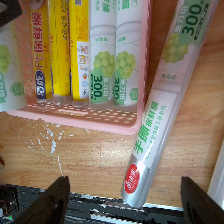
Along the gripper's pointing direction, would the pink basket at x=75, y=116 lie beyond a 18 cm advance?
No.
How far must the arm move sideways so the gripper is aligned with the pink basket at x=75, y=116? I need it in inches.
left 3.1
